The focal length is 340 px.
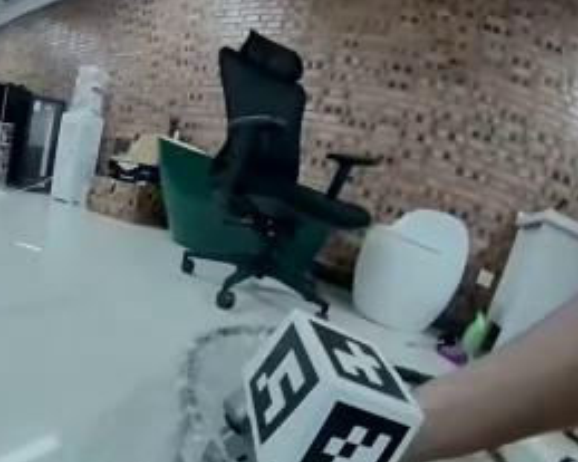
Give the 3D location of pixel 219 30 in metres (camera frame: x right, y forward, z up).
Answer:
(-0.442, 2.702, 1.661)

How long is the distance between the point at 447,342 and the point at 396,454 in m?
1.737

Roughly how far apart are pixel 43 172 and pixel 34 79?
1.476 metres

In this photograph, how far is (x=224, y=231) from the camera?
6.672 feet

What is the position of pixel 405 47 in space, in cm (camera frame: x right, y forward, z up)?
(81.6, 233.7, 119.9)

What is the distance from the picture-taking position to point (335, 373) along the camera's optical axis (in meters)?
0.151

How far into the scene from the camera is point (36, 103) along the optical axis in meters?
2.879

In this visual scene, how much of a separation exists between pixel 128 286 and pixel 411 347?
48.03 inches

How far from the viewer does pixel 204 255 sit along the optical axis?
1.463 metres

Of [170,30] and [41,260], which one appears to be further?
[170,30]

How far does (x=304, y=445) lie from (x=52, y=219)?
2.155 meters

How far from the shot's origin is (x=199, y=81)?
2740 mm

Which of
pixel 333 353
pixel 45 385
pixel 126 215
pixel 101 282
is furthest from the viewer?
pixel 126 215

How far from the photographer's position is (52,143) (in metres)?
3.040

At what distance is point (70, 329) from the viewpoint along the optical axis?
620 mm

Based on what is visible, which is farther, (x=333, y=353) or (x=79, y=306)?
(x=79, y=306)

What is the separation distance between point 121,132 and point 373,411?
337.8 cm

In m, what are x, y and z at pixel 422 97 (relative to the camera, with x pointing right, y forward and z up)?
(0.878, 2.305, 0.853)

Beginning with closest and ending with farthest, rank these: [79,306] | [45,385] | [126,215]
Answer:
1. [45,385]
2. [79,306]
3. [126,215]

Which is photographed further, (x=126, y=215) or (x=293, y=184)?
(x=126, y=215)

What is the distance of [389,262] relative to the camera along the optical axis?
1.657 metres

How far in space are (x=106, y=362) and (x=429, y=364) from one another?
1238mm

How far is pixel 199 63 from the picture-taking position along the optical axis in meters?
2.745
